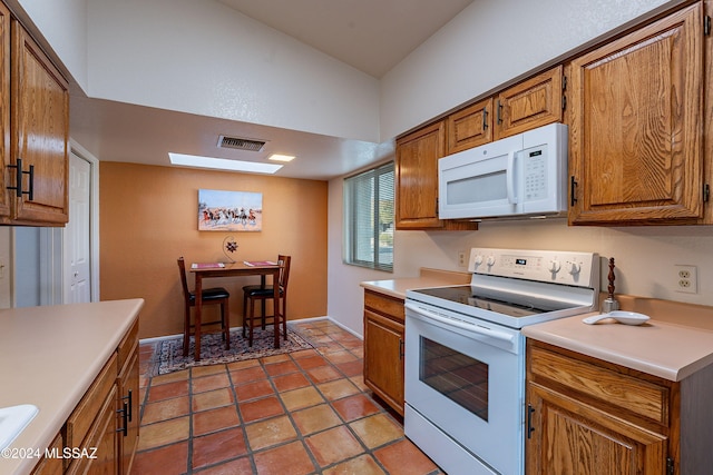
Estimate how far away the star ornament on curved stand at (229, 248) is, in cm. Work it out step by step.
Edge pixels: (230, 236), (230, 263)
Physical size ≈ 34.8 cm
Apparent size = 263 − 236 = 27 px
Focal length ≈ 330 px
Depth = focal length × physical size ÷ apparent size = 330 × 34.8 ÷ 27 = 425.3 cm
